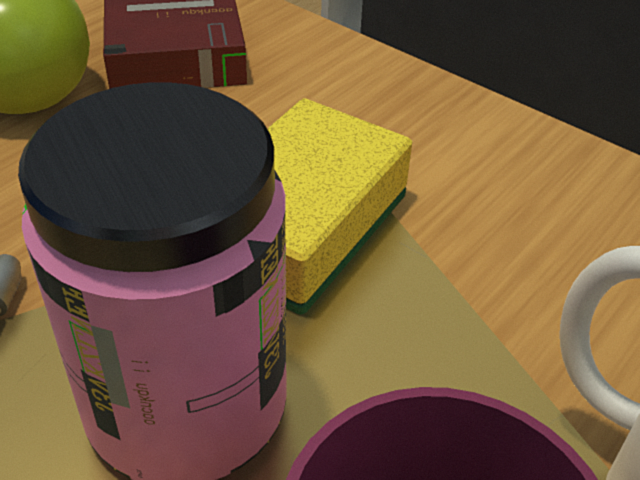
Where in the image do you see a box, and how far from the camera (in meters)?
(174, 42), 0.447 meters

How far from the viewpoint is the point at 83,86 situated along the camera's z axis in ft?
1.512

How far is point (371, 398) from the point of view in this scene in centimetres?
21.9

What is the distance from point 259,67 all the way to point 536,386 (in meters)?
0.258

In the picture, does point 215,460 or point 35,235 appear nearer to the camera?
point 35,235

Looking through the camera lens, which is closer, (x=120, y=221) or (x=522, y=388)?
(x=120, y=221)

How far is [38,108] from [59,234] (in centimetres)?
24.4

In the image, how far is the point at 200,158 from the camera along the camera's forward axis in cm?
22.1

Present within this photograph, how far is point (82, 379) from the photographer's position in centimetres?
24.8

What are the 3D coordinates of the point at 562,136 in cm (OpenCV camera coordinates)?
(13.1, -5.6, 43.8)

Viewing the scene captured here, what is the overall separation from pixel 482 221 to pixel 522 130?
81mm

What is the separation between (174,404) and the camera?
9.59 inches

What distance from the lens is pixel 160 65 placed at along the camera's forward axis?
1.466 ft

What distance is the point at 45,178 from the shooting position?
0.700 ft

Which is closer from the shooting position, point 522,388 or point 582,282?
point 582,282

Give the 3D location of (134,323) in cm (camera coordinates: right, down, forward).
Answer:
(-5.0, 2.2, 21.7)

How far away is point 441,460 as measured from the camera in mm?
242

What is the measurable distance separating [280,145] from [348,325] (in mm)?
89
